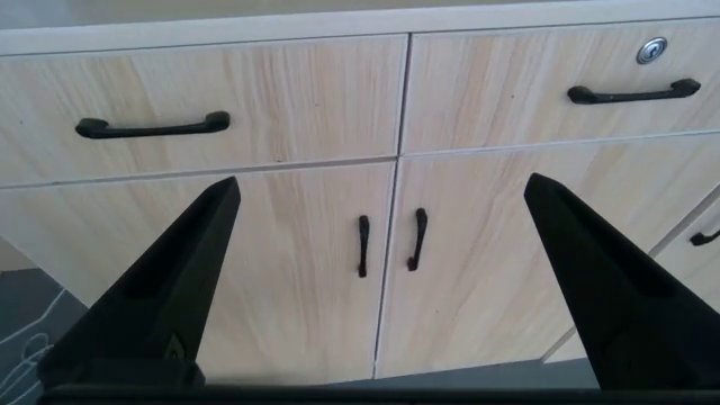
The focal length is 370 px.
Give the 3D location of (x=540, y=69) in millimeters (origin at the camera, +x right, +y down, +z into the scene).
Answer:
(176, -129, 360)

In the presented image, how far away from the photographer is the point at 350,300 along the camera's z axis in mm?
700

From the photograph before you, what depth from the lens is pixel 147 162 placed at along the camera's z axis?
0.364 m

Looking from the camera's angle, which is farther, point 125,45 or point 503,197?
point 503,197

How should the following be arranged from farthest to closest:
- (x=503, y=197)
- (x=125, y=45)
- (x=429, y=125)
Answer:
(x=503, y=197), (x=429, y=125), (x=125, y=45)

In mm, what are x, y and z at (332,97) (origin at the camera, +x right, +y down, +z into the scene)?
(-24, -95, 338)

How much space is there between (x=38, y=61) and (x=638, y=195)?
73.3 centimetres

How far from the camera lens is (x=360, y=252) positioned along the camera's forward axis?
56.3cm

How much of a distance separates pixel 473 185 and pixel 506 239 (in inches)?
7.21

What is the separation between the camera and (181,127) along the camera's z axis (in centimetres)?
32.4

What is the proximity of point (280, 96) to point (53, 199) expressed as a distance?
10.89 inches

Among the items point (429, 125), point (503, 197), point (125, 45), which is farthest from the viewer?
point (503, 197)

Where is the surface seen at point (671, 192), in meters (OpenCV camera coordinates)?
(0.484, -0.014, 0.574)

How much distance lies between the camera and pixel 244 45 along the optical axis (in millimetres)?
286

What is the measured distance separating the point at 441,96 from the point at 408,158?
82 millimetres

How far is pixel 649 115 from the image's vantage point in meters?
0.439

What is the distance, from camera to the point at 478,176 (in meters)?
0.472

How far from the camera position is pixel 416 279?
0.667 meters

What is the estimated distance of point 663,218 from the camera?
2.044 ft

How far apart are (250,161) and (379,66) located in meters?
0.161

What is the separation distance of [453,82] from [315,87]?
0.429 feet

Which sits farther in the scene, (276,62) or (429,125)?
(429,125)

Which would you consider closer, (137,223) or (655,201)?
(137,223)
